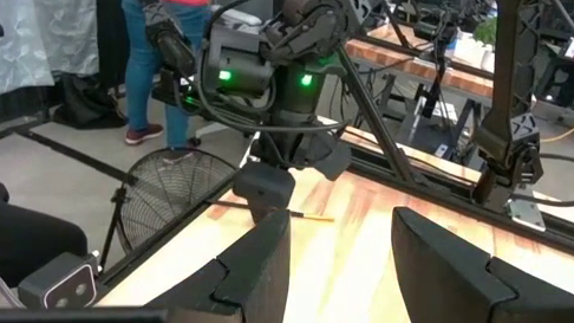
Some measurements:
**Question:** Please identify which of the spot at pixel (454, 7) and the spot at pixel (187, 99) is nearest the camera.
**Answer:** The spot at pixel (187, 99)

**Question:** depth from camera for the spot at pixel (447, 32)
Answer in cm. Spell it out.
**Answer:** One hundred forty-nine centimetres

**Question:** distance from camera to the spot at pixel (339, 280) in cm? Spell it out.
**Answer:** Forty-three centimetres

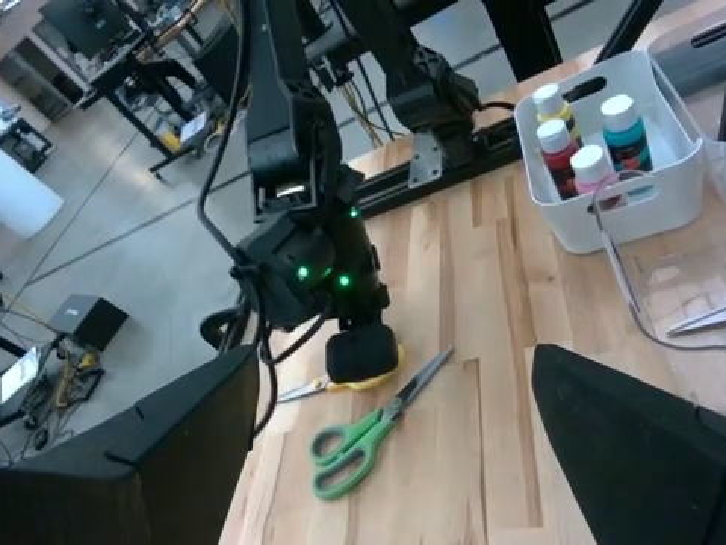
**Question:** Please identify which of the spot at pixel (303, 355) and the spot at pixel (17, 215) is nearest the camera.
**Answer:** The spot at pixel (303, 355)

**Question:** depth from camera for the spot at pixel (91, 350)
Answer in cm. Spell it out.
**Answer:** Two hundred ninety-seven centimetres

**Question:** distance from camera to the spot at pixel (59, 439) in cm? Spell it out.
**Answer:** Two hundred sixty-one centimetres

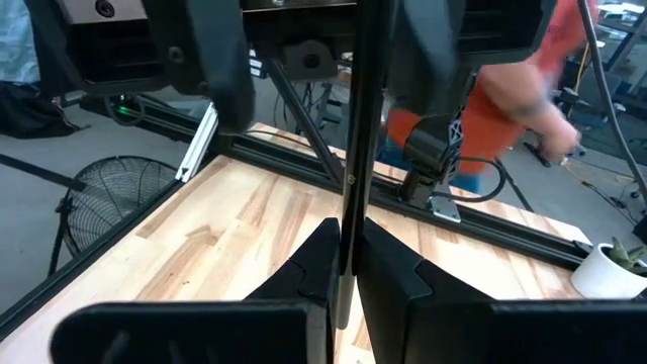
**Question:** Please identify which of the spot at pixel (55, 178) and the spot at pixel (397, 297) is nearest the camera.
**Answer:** The spot at pixel (397, 297)

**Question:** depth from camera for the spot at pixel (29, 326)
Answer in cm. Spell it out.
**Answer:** Twenty-eight centimetres

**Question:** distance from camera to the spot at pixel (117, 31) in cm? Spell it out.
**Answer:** Twelve centimetres

